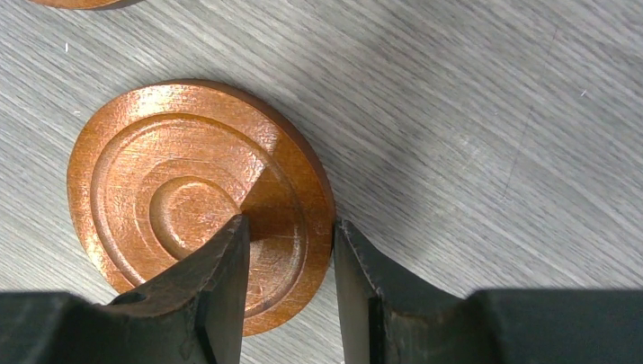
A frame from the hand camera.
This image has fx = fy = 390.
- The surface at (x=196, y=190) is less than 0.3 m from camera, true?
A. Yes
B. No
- A
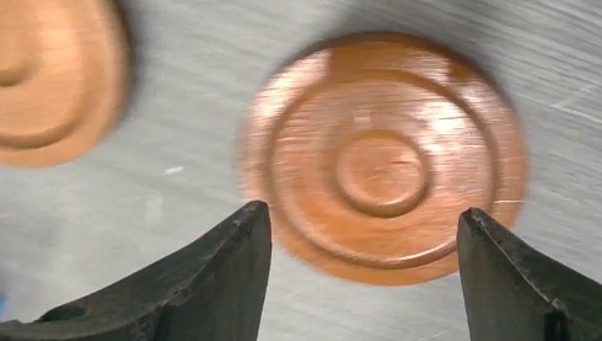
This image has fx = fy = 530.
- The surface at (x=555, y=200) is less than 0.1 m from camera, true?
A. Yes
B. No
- B
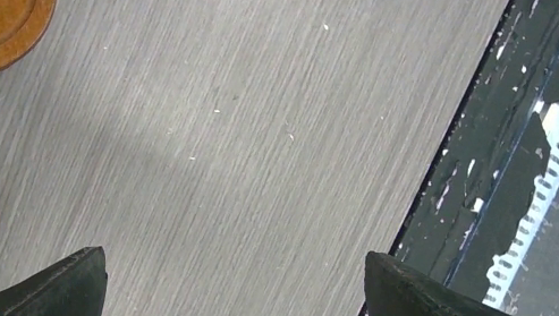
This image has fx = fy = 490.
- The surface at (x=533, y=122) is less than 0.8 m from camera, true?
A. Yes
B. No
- A
